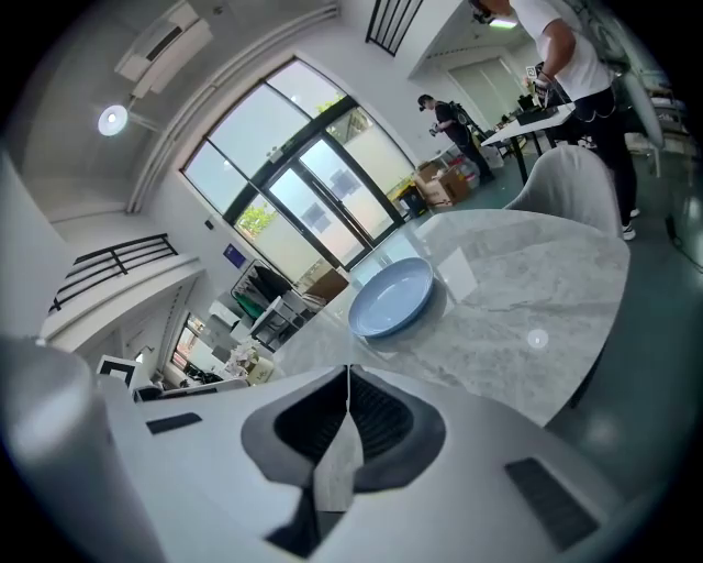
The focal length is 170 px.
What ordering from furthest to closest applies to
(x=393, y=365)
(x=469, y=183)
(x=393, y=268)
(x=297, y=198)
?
(x=297, y=198) → (x=469, y=183) → (x=393, y=268) → (x=393, y=365)

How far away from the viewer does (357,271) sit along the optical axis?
3.076 m

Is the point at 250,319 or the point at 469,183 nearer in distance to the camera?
the point at 469,183

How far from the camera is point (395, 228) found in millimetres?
3156

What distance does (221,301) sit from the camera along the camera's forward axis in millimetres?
2852

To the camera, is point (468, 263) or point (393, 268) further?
point (393, 268)

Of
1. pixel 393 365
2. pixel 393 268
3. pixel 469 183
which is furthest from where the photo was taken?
pixel 469 183

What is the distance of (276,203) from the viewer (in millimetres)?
2791

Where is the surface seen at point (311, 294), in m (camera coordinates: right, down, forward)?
(-0.727, 0.169, 2.993)

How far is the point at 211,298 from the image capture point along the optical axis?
294.8cm

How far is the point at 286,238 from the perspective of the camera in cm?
307.2

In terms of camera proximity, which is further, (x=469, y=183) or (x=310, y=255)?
(x=310, y=255)

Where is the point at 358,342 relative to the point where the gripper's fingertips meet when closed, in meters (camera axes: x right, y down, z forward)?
(0.026, 0.088, 0.288)

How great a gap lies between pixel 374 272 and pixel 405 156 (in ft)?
11.232

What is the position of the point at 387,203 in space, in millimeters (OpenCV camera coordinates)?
(698, -1564, 2984)

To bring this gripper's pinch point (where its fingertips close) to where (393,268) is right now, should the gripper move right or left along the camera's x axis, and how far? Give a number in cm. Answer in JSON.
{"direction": "right", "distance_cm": 12.8}

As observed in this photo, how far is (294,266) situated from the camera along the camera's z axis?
328.6 cm

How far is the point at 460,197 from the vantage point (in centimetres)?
211.8

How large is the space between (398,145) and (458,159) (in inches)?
48.90

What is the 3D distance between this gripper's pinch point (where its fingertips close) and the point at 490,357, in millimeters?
199

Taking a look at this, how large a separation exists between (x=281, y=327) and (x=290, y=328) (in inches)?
6.81

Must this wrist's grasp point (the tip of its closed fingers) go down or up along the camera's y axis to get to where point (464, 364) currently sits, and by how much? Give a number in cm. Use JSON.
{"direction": "down", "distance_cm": 5.5}

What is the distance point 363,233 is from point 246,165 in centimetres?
264.7

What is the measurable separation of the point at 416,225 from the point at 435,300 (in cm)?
269.6

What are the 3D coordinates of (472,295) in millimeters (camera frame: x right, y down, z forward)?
(213, 18, 252)

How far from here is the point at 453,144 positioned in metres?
2.138

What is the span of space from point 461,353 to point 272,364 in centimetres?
74.7
